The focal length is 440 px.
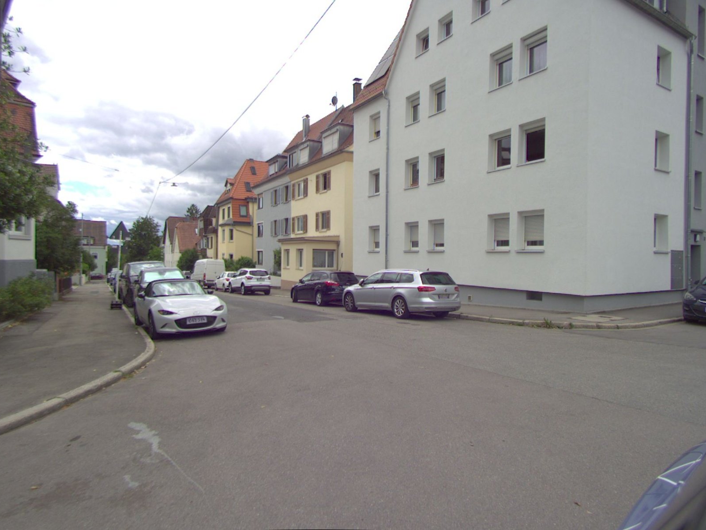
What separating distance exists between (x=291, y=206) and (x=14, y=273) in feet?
86.9

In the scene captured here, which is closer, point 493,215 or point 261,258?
point 493,215

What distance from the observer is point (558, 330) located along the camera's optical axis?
1066 cm

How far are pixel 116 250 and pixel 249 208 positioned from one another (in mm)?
39596

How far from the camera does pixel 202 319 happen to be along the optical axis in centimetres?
949

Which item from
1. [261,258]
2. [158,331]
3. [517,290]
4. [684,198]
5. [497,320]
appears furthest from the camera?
[261,258]

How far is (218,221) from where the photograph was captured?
6191 cm

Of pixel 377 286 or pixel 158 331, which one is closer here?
pixel 158 331

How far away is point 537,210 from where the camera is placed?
14883mm

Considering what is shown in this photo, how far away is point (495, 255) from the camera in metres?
16.1

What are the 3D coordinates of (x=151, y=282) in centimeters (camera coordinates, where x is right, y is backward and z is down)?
(-522, -1094, 43)

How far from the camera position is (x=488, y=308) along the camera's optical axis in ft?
48.3

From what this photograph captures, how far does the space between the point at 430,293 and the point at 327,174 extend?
21.9 m

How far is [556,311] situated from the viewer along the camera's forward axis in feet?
44.5

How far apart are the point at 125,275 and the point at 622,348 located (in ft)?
62.2

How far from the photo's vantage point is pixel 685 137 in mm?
16770

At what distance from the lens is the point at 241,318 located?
497 inches

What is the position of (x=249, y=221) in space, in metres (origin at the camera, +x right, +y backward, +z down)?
(-13.27, -55.27, -5.31)

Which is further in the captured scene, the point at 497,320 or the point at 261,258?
the point at 261,258

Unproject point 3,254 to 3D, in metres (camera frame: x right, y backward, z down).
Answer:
(-11.30, -13.35, -0.33)

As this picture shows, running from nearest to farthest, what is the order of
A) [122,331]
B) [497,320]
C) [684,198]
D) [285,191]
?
[122,331] < [497,320] < [684,198] < [285,191]

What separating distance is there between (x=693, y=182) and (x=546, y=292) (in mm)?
7815

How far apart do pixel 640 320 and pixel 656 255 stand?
527 centimetres
